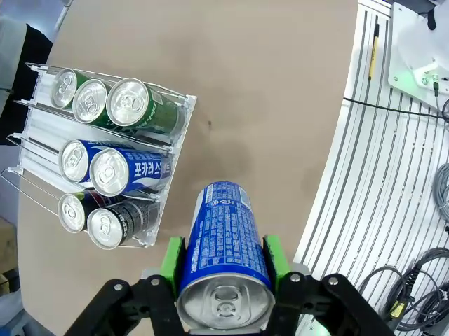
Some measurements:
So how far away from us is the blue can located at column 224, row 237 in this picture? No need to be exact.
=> Approximately 132 mm.
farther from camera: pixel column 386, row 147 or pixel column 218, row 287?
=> Pixel column 386, row 147.
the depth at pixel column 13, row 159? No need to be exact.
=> Approximately 1480 mm.
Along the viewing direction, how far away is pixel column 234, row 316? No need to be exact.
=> Approximately 106 mm.
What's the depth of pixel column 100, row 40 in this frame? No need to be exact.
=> Approximately 402 mm.
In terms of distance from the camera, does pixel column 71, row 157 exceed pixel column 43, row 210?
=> No.
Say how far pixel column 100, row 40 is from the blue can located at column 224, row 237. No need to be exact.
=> Approximately 463 mm.
